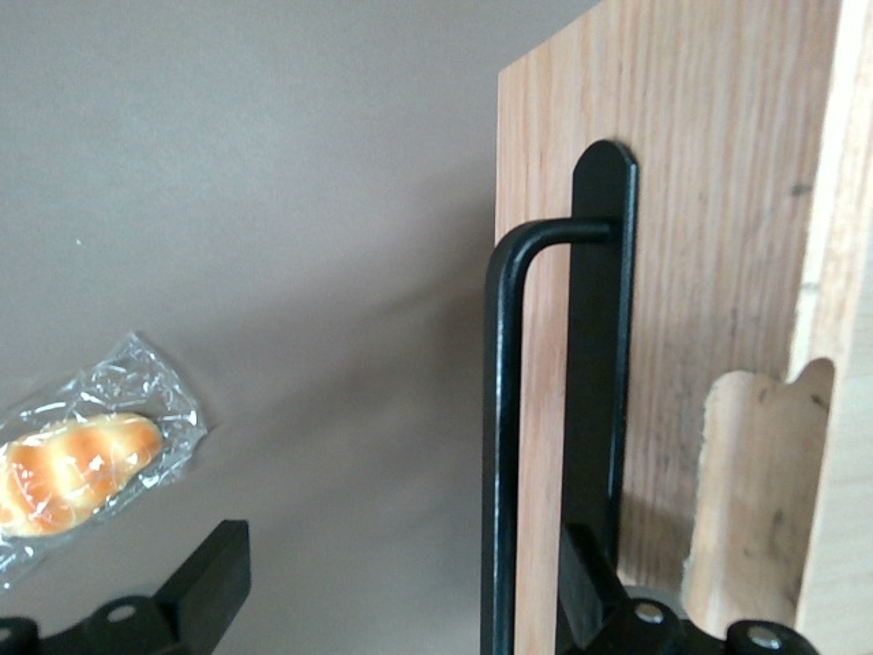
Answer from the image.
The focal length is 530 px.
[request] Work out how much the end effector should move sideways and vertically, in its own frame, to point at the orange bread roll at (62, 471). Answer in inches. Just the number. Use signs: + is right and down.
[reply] (-8.3, 2.1)
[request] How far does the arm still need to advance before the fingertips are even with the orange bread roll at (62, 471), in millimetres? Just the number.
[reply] 141
